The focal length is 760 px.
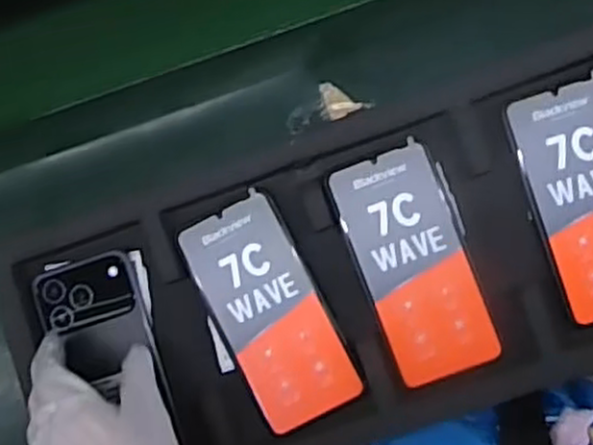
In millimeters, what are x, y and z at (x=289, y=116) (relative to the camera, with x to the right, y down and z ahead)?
(-6, -101, 728)

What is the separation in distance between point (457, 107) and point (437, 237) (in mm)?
93

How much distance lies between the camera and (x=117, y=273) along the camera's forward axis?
55.4cm

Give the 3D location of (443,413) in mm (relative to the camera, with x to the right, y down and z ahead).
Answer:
(103, 134, 537)

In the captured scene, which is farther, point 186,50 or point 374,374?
point 186,50

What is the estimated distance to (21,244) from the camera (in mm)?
728

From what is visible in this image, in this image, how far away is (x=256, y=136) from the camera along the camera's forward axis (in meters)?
0.735

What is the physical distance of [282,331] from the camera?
1.767ft

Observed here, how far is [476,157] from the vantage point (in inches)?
20.80

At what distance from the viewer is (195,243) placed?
0.548m

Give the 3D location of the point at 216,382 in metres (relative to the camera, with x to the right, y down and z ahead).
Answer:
(-0.057, 0.114, 0.545)

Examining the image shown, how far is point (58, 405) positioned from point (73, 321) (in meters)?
0.096

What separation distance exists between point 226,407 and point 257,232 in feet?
0.415

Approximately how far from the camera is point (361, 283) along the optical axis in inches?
21.15

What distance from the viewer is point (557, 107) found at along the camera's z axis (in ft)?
1.734

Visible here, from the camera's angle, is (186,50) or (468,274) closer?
(468,274)

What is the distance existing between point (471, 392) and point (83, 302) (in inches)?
11.19

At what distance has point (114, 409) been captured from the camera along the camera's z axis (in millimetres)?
470

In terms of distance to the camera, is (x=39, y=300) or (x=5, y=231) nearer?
(x=39, y=300)

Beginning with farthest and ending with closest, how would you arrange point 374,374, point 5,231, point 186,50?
point 186,50 > point 5,231 > point 374,374

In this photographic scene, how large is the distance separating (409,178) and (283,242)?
10.0 centimetres

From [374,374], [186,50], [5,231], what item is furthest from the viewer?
[186,50]

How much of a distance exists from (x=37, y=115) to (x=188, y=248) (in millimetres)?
340
